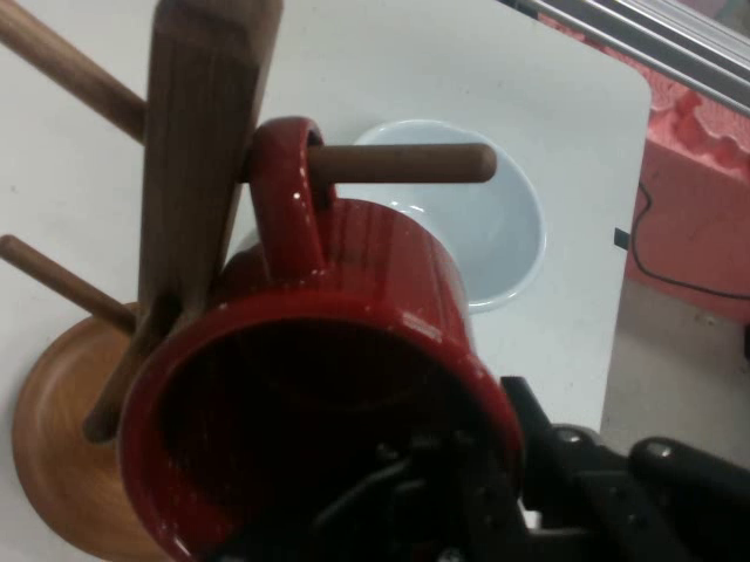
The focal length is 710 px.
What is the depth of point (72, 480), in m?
0.361
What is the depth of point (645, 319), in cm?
125.3
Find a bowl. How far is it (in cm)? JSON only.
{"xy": [504, 224], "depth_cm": 47.4}
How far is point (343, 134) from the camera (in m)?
0.529
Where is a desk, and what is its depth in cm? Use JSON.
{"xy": [387, 60], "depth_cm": 57.6}
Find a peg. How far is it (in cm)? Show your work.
Location: (410, 162)
Edges: (308, 165), (496, 162)
Size in pixels = √((496 - 308)² + (165 - 162)²) = 188 px
Physical size ≈ 4.3 cm
Distance = focal length · physical size / size in pixels = 710 · 4.3 / 188 = 16.2 cm
